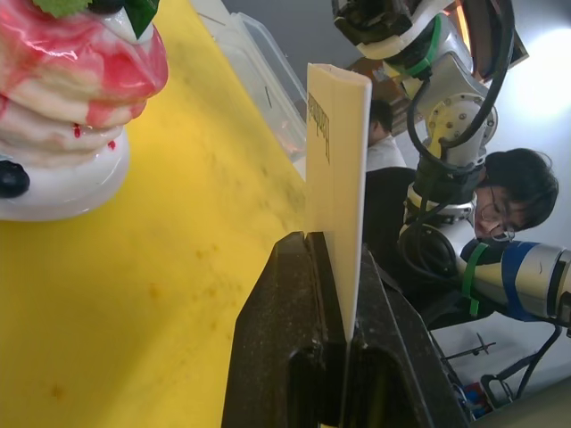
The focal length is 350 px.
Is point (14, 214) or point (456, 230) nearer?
point (14, 214)

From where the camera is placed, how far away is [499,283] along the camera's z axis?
32.3 cm

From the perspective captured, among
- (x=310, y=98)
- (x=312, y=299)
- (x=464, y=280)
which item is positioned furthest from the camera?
(x=464, y=280)

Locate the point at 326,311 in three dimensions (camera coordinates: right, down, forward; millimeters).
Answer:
(8, 17, 60)

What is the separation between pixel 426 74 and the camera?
0.945 feet

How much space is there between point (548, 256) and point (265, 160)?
0.27 meters

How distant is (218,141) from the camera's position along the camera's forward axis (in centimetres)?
26.5

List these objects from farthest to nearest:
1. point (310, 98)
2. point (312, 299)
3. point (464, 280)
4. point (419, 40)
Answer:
1. point (464, 280)
2. point (419, 40)
3. point (310, 98)
4. point (312, 299)

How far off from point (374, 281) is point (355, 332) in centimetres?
1.3

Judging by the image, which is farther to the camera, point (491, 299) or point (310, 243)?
point (491, 299)

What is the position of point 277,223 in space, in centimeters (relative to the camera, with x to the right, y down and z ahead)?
(-0.3, 0.8, 27.7)

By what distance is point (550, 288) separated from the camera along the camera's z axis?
298 millimetres

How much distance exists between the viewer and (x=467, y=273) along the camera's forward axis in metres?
0.35

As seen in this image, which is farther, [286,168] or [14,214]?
[286,168]

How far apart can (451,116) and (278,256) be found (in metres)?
0.28

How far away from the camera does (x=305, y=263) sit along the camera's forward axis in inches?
2.87

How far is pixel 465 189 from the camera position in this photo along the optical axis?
33.8cm

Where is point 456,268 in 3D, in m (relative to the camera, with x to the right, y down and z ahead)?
(0.182, 0.058, 0.359)

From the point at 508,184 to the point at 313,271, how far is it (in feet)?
2.72

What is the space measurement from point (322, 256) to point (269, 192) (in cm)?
22.4

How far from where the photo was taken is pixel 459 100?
291 mm

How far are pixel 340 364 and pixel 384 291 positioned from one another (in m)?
0.02

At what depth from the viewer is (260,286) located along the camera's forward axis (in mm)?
69
